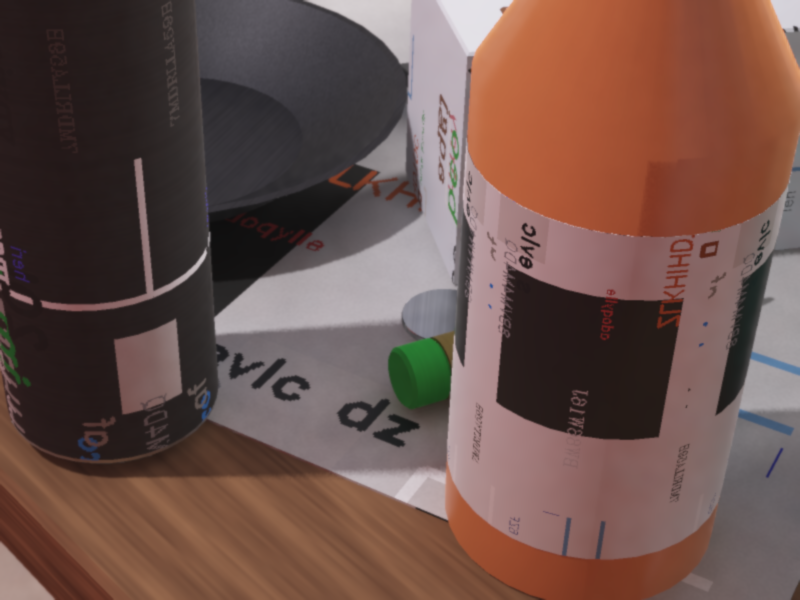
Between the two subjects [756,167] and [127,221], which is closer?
[756,167]

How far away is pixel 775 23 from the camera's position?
0.26 m

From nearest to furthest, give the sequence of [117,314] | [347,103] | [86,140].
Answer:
1. [86,140]
2. [117,314]
3. [347,103]

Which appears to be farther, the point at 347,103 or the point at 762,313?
the point at 347,103

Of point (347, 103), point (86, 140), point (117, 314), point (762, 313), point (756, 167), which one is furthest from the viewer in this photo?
point (347, 103)

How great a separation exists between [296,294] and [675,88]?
0.18m

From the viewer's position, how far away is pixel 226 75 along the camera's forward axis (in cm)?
50.6

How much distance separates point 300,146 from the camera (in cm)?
47.0

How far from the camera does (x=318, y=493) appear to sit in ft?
1.14

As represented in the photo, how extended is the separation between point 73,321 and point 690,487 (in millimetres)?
140

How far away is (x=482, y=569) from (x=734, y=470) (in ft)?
0.24

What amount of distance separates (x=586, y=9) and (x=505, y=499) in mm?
111

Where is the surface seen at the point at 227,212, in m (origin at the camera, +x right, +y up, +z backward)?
(-0.051, 0.026, -0.425)

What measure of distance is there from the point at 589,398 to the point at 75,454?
0.432ft

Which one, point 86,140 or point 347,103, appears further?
point 347,103

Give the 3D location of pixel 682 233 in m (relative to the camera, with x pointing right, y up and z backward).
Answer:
(0.051, 0.012, -0.261)

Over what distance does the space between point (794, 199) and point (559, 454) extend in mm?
166

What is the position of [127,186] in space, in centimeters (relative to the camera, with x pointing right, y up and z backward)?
(-5.8, 2.4, -30.4)

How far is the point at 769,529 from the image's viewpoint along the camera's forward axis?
0.34 metres

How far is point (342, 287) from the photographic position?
1.360 ft

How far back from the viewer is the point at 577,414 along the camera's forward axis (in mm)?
288

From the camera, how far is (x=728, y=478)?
0.35 metres

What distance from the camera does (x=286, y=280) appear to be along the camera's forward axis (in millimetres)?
417
